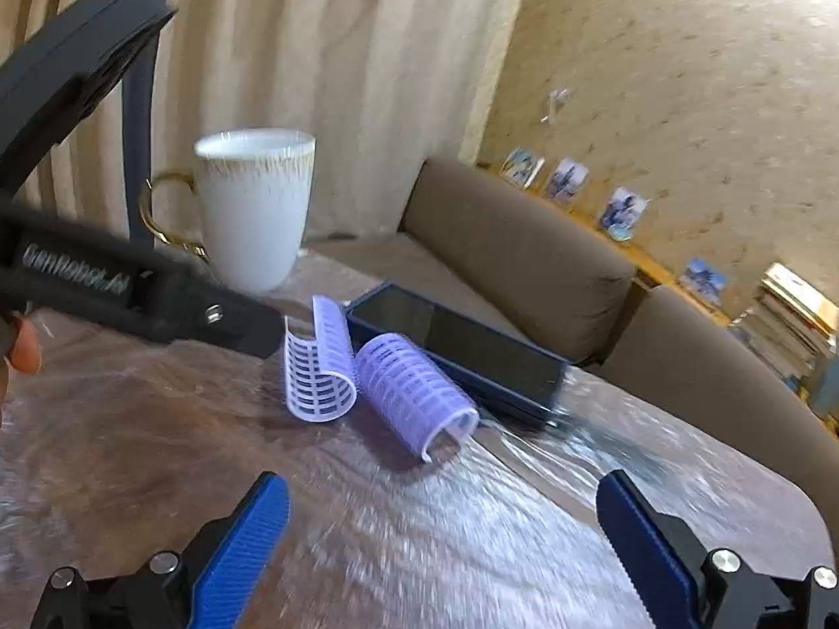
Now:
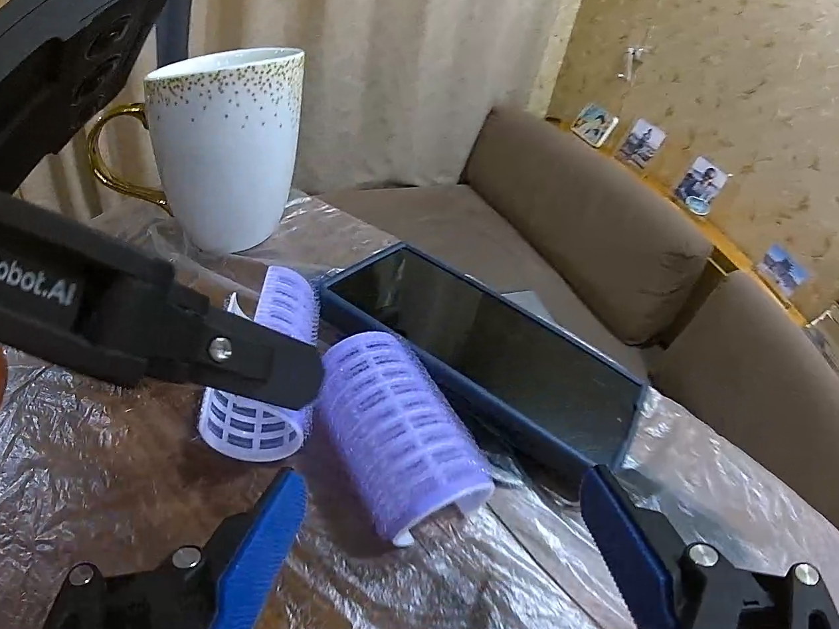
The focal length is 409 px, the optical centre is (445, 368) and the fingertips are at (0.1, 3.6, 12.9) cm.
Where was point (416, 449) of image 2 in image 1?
[430, 393]
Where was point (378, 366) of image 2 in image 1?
[398, 352]
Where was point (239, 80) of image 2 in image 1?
[279, 163]
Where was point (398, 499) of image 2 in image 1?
[423, 421]
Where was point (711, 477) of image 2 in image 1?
[626, 420]
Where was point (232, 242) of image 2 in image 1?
[261, 284]
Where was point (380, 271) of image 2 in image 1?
[380, 302]
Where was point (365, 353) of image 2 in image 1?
[387, 345]
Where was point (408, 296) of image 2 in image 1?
[402, 319]
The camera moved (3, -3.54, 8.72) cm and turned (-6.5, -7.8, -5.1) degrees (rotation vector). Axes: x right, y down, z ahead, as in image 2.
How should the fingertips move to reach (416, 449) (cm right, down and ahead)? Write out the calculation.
In image 1: (430, 393)
Lens distortion: small
Without the rotation = (430, 393) rotated by (6.5, 7.8, 5.1) degrees = (486, 348)
Disparity in y = 348 - 449 = -101 px
Pixels from centre = 348 - 368 = -20 px
Depth = (focal length · move down - pixels from centre · move ahead) / disparity = (409 · (-3.54) - (-20) · 8.72) / (-101) = (-1447.86 - (-174.4)) / (-101) = -1273.46 / (-101) = 12.6 cm
Right of the camera = (x - centre x) · depth / focal length = (416 - 445) · 12.6 / 409 = -0.9 cm
Down from the camera = (y - centre y) · depth / focal length = (449 - 368) · 12.6 / 409 = 2.5 cm
Offset = (right, down, depth) - fingertips = (-0.9, 2.5, 12.6) - (0.1, 3.6, 12.9) = (-1.0, -1.1, -0.3) cm
Would the fingertips close on that exact spot? maybe
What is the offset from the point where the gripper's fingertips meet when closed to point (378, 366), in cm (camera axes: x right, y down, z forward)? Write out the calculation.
In image 1: (398, 352)
Lens distortion: small
Without the rotation = (398, 352) rotated by (6.5, 7.8, 5.1) degrees = (457, 304)
Disparity in x = 457 - 378 = 79 px
Pixels from centre = 457 - 445 = 12 px
Depth = (focal length · move right - pixels from centre · move ahead) / disparity = (409 · 3 - 12 · 8.72) / 79 = (1227 - 104.64) / 79 = 1122.36 / 79 = 14.2 cm
Right of the camera = (x - centre x) · depth / focal length = (378 - 445) · 14.2 / 409 = -2.3 cm
Down from the camera = (y - centre y) · depth / focal length = (366 - 368) · 14.2 / 409 = -0.1 cm
Offset = (right, down, depth) - fingertips = (-2.3, -0.1, 14.2) - (0.1, 3.6, 12.9) = (-2.4, -3.7, 1.3) cm
Would the fingertips close on that exact spot? no
